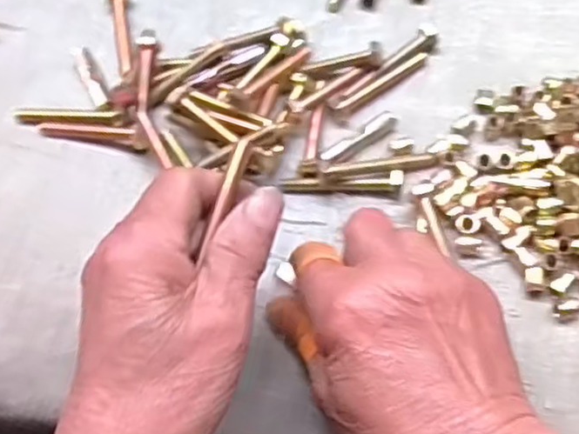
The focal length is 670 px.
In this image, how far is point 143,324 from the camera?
0.237 m

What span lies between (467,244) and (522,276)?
0.032 metres

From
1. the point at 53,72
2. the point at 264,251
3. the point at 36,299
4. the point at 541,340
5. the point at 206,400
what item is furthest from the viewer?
the point at 53,72

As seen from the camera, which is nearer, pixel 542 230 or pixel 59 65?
pixel 542 230

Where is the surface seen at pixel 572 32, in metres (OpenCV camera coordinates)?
(0.168, -0.110, 0.387)

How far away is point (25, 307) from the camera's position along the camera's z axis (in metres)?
0.350

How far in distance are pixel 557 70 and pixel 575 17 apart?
4.0cm

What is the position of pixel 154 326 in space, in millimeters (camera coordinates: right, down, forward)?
(-46, 38, 237)

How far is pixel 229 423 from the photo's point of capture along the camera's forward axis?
1.008 feet

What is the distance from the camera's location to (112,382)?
0.235 meters

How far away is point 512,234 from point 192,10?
247 mm

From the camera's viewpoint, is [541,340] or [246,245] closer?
[246,245]

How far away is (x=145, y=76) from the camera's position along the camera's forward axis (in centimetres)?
39.8

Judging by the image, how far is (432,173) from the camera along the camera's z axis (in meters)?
0.349

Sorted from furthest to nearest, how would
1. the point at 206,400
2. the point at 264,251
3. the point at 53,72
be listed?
the point at 53,72 > the point at 264,251 > the point at 206,400

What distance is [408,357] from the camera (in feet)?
0.811

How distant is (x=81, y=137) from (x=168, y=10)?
10.3cm

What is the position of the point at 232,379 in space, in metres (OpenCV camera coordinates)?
(-0.020, 0.060, 0.248)

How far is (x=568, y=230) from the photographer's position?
0.314 m

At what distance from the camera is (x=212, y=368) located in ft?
0.795

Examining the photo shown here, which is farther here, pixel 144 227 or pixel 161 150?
pixel 161 150

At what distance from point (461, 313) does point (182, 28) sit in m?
0.269

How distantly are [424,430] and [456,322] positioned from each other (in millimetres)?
43
